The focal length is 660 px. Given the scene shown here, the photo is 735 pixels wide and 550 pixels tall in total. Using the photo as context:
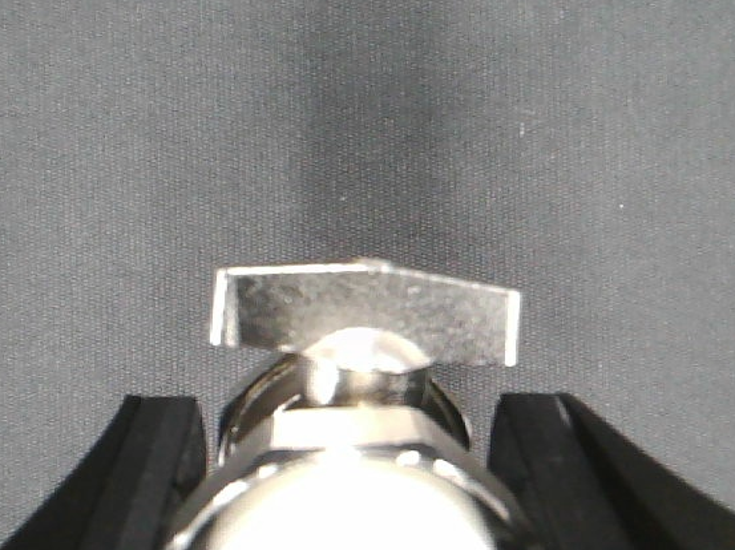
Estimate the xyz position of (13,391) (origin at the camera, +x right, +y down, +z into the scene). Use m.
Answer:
(-0.148, 0.049, 0.273)

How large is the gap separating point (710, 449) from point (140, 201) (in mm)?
251

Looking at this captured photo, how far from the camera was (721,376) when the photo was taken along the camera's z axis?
267mm

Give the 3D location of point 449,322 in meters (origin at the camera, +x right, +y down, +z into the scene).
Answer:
(0.014, 0.008, 0.110)

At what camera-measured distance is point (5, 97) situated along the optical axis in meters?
0.276

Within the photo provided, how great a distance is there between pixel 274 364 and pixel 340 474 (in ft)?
0.123

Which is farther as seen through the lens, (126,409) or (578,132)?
(578,132)

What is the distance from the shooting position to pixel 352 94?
10.67 inches

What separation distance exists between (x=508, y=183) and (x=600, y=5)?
0.081m

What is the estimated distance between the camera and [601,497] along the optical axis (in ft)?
0.294

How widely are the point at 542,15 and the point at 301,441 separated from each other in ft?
0.781

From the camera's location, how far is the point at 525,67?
27.1 cm

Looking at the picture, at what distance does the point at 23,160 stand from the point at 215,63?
0.092 meters

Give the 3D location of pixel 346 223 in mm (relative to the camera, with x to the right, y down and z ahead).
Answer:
(-9, -21, 271)

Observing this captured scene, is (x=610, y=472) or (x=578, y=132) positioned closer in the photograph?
(x=610, y=472)

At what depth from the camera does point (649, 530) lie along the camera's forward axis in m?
0.079

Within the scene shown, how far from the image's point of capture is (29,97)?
27.6 cm

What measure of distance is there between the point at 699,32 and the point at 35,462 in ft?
1.066

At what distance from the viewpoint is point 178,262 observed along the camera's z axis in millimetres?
273

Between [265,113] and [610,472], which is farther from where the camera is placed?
[265,113]

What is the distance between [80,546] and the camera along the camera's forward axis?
0.255 feet
